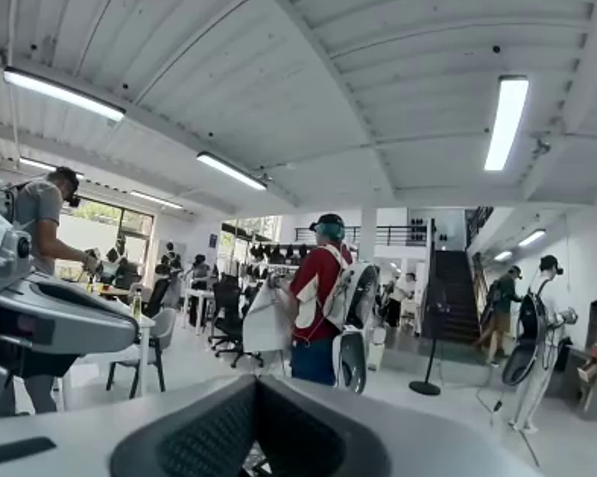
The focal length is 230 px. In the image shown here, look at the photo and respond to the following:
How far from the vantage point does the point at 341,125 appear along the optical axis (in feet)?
7.985

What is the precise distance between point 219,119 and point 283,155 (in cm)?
104.9

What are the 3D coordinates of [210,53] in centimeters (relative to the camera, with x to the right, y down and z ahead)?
(-65.1, -153.8, 154.1)

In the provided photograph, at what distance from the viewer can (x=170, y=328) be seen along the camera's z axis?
59.48 inches

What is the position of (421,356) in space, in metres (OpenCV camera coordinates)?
(1.894, 1.689, 3.026)

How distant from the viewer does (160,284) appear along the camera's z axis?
89.71 inches

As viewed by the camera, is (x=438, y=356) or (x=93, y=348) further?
(x=438, y=356)

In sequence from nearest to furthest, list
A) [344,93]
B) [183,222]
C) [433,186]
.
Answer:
[344,93] → [433,186] → [183,222]

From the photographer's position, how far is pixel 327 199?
444.7cm

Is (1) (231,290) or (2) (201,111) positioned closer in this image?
(2) (201,111)

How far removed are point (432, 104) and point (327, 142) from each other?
1.250m

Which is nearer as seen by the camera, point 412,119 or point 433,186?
point 412,119

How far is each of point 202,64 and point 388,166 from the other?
256.9 centimetres

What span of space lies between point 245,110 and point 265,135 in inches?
19.32

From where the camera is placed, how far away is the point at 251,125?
2.528 meters

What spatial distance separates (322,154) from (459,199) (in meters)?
2.209

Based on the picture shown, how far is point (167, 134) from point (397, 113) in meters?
2.544

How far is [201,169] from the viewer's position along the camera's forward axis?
367.1 cm

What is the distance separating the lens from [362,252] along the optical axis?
3.902 meters

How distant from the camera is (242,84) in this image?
191.0 cm

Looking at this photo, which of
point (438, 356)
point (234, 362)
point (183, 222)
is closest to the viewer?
point (234, 362)

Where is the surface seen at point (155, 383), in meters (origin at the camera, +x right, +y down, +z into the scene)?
(-1.307, 1.354, 1.615)

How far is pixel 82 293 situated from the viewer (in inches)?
5.58
